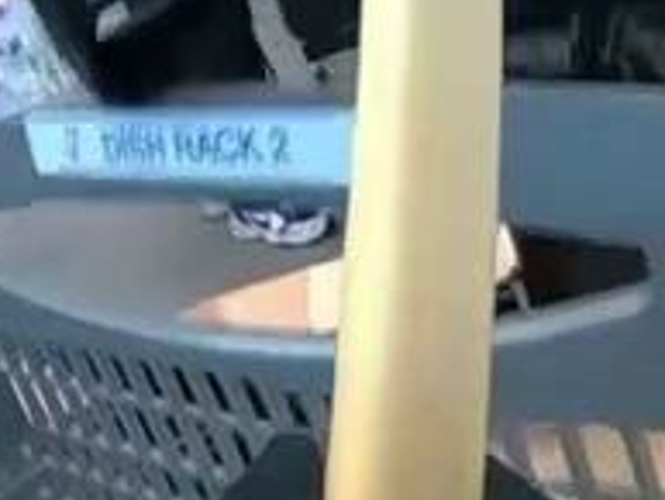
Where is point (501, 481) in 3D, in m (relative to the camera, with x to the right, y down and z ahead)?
(0.014, 0.019, 0.093)

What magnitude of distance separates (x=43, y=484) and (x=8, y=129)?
11.3cm

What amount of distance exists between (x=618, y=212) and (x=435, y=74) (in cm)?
8.2

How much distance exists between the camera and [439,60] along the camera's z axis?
83 millimetres

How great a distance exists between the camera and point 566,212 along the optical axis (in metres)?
0.16

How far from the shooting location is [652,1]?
163mm

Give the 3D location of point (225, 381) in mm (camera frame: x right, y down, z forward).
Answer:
(-23, 28, 236)

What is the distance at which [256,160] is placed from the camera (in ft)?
0.61

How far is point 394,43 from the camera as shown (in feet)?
0.27

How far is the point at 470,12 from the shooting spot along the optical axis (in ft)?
0.28

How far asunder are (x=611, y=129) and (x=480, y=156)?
0.248 feet

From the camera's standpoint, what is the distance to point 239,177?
190mm

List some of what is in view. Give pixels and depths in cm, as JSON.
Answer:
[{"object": "cream-handled utensil", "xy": [418, 201], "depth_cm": 8.1}]

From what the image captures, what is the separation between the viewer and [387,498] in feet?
0.26
